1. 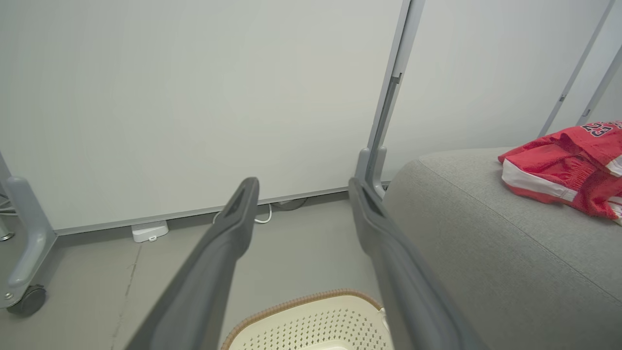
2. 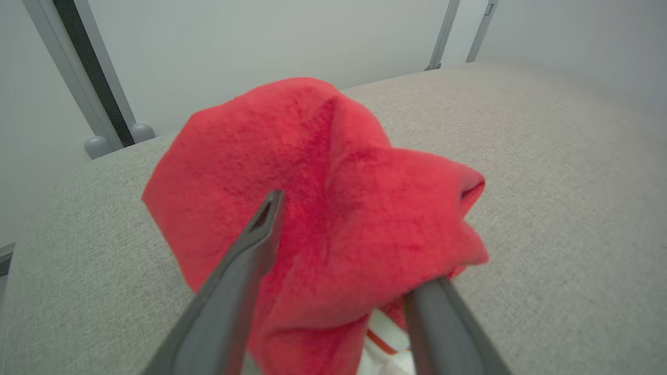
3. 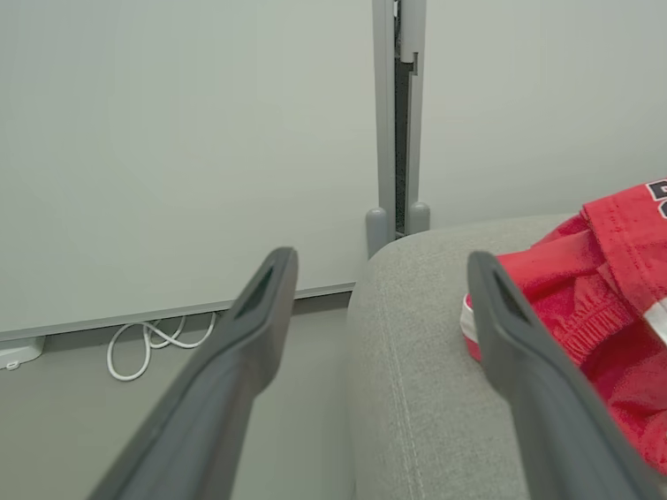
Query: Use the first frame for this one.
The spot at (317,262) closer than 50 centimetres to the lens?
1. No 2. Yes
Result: 1. No
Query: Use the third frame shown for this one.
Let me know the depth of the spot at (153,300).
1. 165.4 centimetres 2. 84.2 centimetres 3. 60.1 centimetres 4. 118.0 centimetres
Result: 2. 84.2 centimetres
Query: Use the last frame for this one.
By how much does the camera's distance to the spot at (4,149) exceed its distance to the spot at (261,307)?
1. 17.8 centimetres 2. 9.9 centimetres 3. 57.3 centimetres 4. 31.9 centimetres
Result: 3. 57.3 centimetres
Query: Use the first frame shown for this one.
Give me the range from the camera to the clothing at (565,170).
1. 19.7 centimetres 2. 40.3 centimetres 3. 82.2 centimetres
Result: 2. 40.3 centimetres
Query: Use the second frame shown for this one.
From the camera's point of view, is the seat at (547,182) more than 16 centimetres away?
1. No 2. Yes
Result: 2. Yes
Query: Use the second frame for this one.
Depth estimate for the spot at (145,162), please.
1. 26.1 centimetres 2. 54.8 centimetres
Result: 1. 26.1 centimetres
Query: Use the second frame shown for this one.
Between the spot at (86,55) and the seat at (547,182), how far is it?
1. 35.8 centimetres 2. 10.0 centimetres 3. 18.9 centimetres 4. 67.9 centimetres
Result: 4. 67.9 centimetres
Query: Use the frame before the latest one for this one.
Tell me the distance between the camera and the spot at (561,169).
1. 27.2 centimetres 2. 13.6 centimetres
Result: 1. 27.2 centimetres
